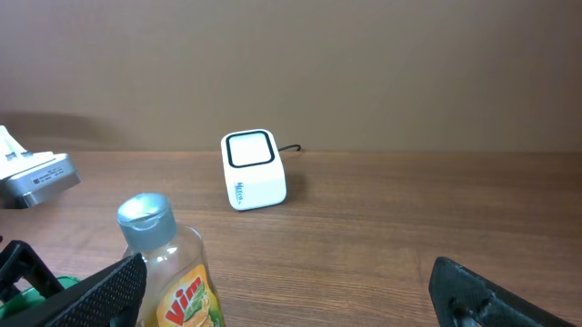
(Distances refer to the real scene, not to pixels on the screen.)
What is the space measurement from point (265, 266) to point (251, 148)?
7.82 inches

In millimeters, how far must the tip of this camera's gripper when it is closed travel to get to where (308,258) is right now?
272

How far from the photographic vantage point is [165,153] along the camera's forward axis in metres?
0.690

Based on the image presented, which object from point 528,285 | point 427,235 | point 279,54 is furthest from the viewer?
point 279,54

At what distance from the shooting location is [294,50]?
21.78 inches

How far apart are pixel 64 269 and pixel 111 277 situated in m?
0.389

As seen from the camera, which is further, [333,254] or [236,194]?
[236,194]

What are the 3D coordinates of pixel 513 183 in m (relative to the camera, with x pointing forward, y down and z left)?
(0.463, 0.032, -0.357)

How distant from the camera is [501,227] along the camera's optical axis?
37.3cm

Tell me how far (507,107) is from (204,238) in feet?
1.848

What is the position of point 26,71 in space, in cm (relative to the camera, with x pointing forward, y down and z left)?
(69.0, -21.6, 61.7)

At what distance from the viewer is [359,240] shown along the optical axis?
375 mm

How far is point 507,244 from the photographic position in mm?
347

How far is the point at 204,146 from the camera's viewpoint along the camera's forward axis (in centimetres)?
69.0

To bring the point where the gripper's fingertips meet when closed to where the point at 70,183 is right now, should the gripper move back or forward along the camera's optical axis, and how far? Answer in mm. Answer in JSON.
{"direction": "forward", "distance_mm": 120}

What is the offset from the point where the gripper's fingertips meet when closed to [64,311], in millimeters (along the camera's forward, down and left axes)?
(-33, -4, 47)

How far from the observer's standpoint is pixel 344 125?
601 mm

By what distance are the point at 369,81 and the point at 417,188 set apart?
21.7 cm

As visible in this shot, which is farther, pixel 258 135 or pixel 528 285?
pixel 258 135

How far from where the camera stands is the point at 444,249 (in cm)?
34.8

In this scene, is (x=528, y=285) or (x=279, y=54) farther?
(x=279, y=54)

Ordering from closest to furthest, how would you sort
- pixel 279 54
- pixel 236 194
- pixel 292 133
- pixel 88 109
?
pixel 236 194 < pixel 279 54 < pixel 292 133 < pixel 88 109

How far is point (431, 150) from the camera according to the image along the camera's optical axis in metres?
0.590

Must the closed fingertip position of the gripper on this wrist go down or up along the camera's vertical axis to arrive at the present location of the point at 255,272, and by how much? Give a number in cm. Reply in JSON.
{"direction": "down", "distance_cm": 9.2}

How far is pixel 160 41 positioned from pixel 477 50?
0.591 m

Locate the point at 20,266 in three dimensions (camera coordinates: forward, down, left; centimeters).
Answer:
(16.8, 6.0, 15.4)

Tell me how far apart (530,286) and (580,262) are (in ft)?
0.250
